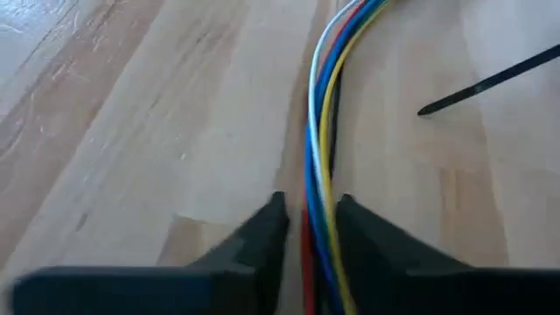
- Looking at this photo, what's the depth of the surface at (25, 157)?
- Roughly 7.5 cm.
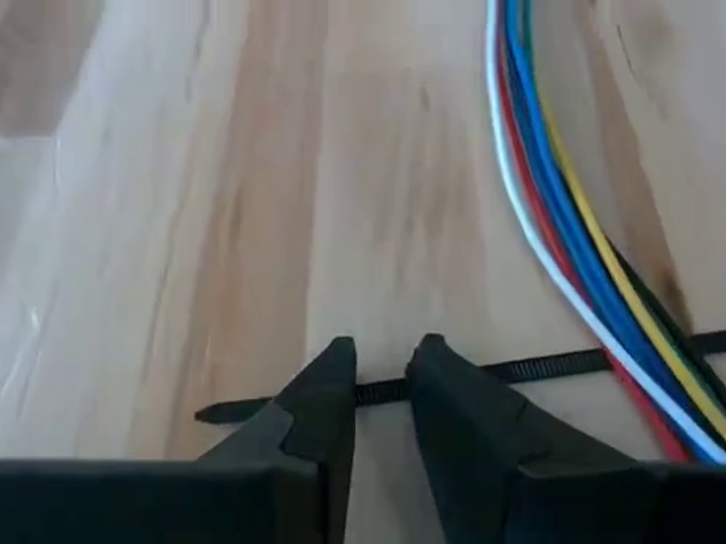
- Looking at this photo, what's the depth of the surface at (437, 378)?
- Roughly 8.5 cm.
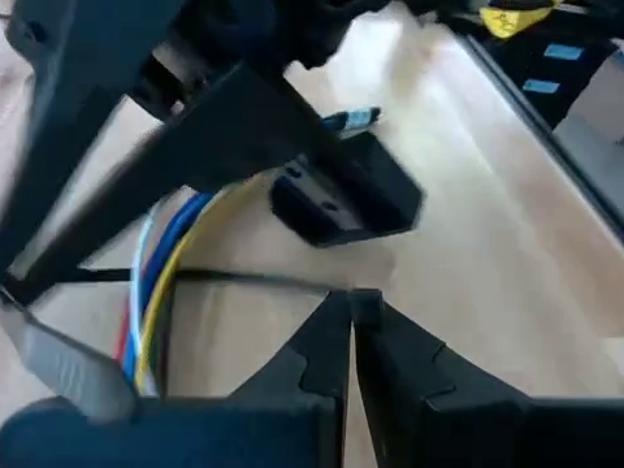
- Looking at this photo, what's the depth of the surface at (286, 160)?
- Roughly 13.2 cm.
